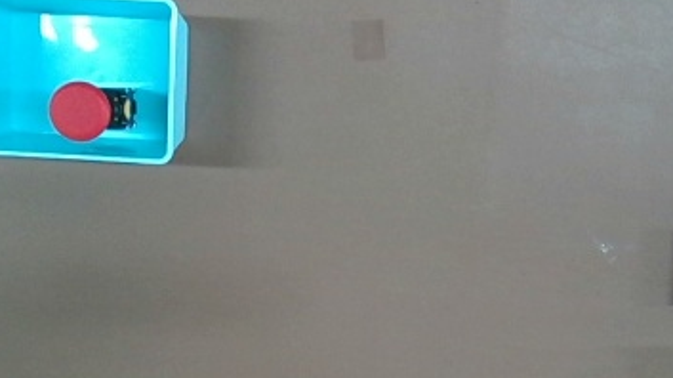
will need to grip the red button, how wide is it
Answer in millimetres. Roughly is fine. Answer: I'd say 36 mm.
